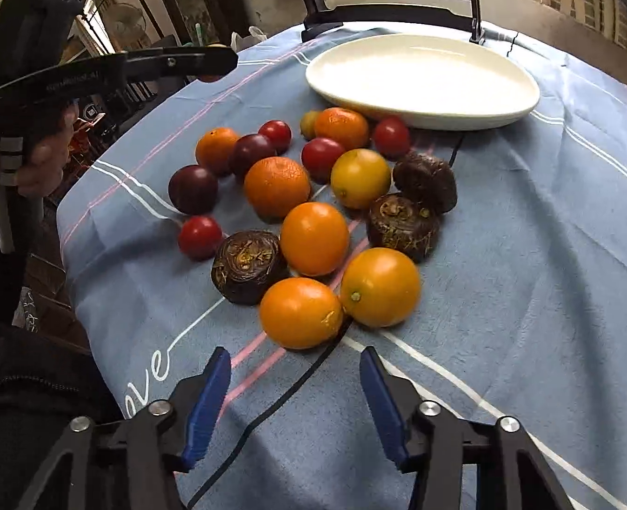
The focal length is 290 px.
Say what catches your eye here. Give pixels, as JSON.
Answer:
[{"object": "thin black cable", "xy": [275, 405]}]

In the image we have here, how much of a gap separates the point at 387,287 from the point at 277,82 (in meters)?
0.353

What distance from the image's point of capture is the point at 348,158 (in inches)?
6.57

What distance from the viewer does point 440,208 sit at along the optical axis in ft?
0.512

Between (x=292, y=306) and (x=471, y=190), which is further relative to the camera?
(x=471, y=190)

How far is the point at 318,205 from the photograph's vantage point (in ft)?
0.486

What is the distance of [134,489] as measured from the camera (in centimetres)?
3.7

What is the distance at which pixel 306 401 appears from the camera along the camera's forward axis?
4.65 inches

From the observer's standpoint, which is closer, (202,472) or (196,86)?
(202,472)

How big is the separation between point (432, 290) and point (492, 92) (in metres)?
0.258

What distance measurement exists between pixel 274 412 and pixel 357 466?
46 millimetres

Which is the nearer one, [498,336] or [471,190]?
[498,336]

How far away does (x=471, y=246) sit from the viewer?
0.150m

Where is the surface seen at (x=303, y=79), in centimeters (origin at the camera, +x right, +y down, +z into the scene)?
(-1.0, -23.6, 33.4)

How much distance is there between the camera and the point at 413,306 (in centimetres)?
12.2

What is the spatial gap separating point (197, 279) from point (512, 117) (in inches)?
10.57

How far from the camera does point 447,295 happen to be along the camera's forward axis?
0.453 ft

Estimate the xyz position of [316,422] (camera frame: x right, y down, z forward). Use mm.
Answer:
(2, 73, 111)
